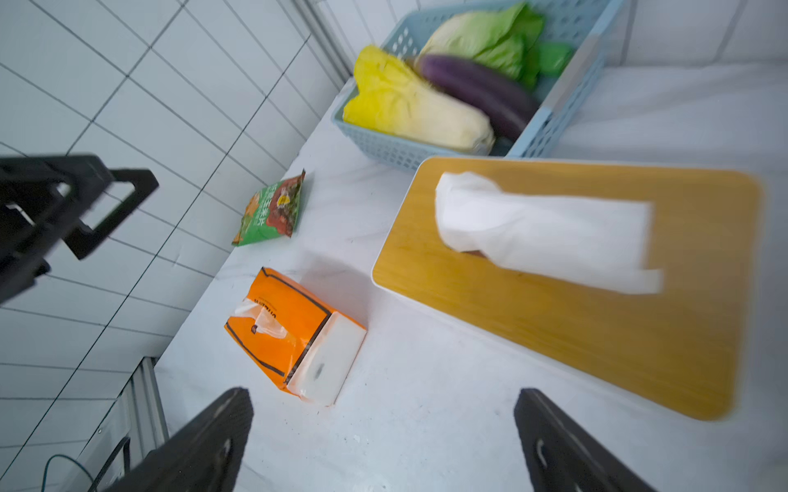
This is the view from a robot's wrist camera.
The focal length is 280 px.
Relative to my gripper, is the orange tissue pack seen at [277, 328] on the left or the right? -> Left.
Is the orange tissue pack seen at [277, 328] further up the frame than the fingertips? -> Yes.
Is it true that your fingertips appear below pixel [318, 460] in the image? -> No.
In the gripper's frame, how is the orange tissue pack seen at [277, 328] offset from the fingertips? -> 11.3 cm to the left, then 11.3 cm down, then 15.8 cm forward.
